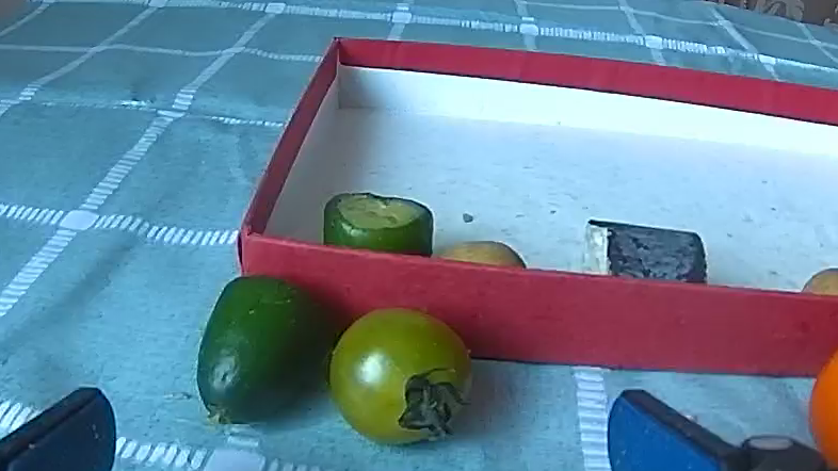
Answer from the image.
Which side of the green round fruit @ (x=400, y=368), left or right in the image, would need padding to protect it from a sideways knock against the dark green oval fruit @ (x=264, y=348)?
left
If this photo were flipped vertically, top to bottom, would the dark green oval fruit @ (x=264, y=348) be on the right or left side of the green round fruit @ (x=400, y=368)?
left
